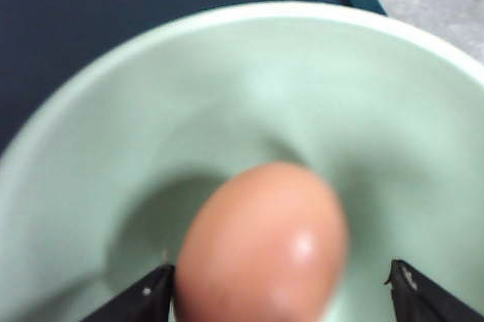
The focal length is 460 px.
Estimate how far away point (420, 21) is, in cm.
18.2
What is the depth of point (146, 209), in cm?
13.5
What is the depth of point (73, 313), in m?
0.114
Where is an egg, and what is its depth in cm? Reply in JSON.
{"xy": [264, 253], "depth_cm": 10.5}
